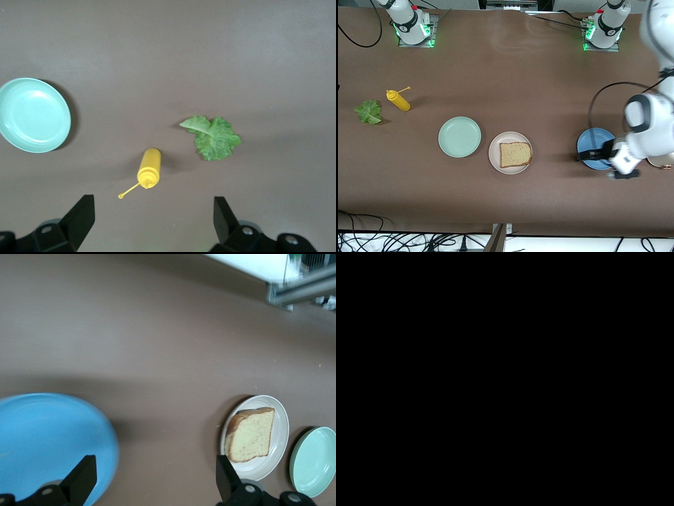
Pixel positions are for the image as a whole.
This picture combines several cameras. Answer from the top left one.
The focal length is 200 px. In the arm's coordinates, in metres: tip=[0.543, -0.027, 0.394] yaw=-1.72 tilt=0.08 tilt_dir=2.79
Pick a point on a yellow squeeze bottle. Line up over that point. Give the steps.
Yellow squeeze bottle: at (148, 168)
Where the gripper would land: (165, 121)
Error right in the picture: about -0.035 m
Error up in the picture: about -0.080 m
Picture right, in the arm's axes = (cos(yaw), sin(yaw)) = (cos(-1.72), sin(-1.72)) = (-0.149, -0.989)
Picture up, in the arm's axes = (-sin(yaw), cos(yaw)) = (0.989, -0.149)
Move = error right * picture right + error up * picture up = -0.035 * (-0.149, -0.989) + (-0.080) * (0.989, -0.149) = (-0.074, 0.047) m
New position = tip + move = (0.543, -0.027) + (-0.074, 0.047) = (0.469, 0.020) m
Length of the move = sqrt((-0.074)^2 + 0.047^2) = 0.088 m
Lined up to begin with (within 0.02 m)? 0.088 >= 0.02, so no
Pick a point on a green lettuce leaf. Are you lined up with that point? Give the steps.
Green lettuce leaf: at (212, 138)
Where the gripper would land: (165, 121)
Error right in the picture: about 0.125 m
Error up in the picture: about -0.043 m
Picture right, in the arm's axes = (cos(yaw), sin(yaw)) = (cos(-1.72), sin(-1.72)) = (-0.149, -0.989)
Picture up, in the arm's axes = (-sin(yaw), cos(yaw)) = (0.989, -0.149)
Move = error right * picture right + error up * picture up = 0.125 * (-0.149, -0.989) + (-0.043) * (0.989, -0.149) = (-0.061, -0.117) m
New position = tip + move = (0.543, -0.027) + (-0.061, -0.117) = (0.482, -0.144) m
Length of the move = sqrt((-0.061)^2 + (-0.117)^2) = 0.132 m
Lined up (within 0.02 m)? 0.132 >= 0.02, so no
